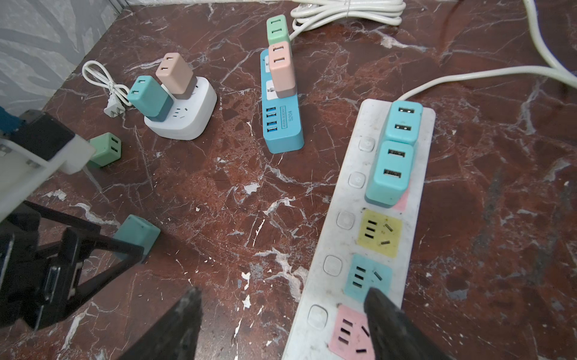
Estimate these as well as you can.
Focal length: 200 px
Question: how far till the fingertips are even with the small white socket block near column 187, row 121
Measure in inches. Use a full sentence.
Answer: For the fingertips to be even with the small white socket block near column 187, row 121, the arm must advance 9.6 inches.

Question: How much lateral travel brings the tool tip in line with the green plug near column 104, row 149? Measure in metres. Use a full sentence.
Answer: The horizontal offset in the image from the tool tip to the green plug near column 104, row 149 is 0.274 metres to the left.

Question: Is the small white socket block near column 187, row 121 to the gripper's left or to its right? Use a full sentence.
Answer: Aligning the TCP with the small white socket block near column 187, row 121 requires a shift to the left.

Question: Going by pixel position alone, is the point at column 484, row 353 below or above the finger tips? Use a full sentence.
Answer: In the 2D image, the point at column 484, row 353 is below the finger tips.

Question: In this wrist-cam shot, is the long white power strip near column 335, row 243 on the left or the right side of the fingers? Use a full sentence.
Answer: In this image, the long white power strip near column 335, row 243 sits on the gripper's right.

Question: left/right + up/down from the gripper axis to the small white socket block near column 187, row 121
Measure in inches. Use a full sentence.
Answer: To line the gripper up with the small white socket block near column 187, row 121 in its own frame, it should move 5.2 inches to the left and 1.0 inches up.

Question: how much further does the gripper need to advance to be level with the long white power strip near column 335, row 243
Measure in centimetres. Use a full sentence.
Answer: Measured along the approach axis, the fingertips are short of the long white power strip near column 335, row 243 by 8.7 centimetres.

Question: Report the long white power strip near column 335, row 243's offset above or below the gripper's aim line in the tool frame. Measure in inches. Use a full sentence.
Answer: The up/down move of the end effector in its own frame that lines it up with the long white power strip near column 335, row 243 is 2.0 inches down.

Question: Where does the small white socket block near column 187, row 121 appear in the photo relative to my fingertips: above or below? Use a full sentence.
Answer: The small white socket block near column 187, row 121 appears above the fingertips in the photo.

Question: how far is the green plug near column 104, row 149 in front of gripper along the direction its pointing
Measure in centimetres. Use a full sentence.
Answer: To be level with the green plug near column 104, row 149, the gripper must still advance 25.0 centimetres.

